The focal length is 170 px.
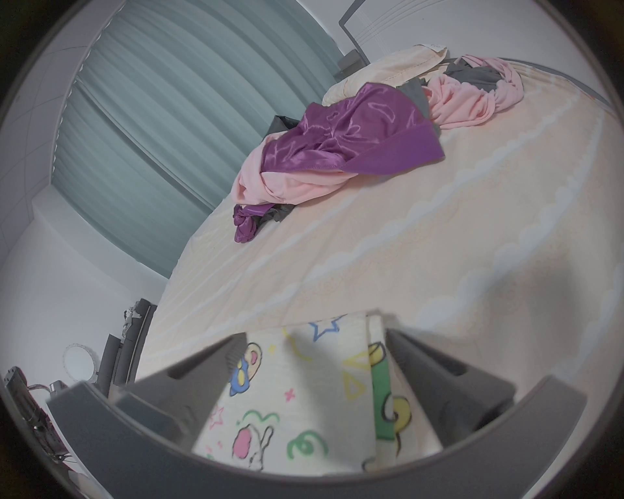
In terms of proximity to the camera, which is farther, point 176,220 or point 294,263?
point 176,220

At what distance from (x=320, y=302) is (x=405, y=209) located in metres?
0.11

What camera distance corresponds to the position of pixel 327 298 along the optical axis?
14.0 cm

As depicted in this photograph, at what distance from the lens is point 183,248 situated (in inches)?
68.12

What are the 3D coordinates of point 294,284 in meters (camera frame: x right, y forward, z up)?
(-0.018, 0.175, -0.036)

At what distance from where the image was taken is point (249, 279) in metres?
0.24

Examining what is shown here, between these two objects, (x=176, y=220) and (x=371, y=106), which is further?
(x=176, y=220)

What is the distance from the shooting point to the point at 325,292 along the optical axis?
145mm

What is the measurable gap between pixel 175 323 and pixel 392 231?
0.57 meters

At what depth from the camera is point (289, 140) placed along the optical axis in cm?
22.6

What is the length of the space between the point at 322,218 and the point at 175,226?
2.01 meters

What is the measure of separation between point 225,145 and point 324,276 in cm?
152.6

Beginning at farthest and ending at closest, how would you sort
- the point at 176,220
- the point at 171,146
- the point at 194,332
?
the point at 176,220 > the point at 171,146 > the point at 194,332

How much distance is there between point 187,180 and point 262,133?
0.82 m

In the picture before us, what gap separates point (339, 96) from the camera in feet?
1.90

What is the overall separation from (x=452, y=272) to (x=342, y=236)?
0.348 ft

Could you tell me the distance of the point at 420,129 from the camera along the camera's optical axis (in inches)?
5.12

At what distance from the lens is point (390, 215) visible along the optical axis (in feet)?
0.48

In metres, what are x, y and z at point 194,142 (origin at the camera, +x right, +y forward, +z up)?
(-0.979, 1.078, 0.902)

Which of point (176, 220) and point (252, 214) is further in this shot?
point (176, 220)

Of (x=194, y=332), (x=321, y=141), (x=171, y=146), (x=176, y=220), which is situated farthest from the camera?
(x=176, y=220)

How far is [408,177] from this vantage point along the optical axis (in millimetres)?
157

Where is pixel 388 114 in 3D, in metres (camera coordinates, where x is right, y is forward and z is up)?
(0.089, 0.151, 0.156)
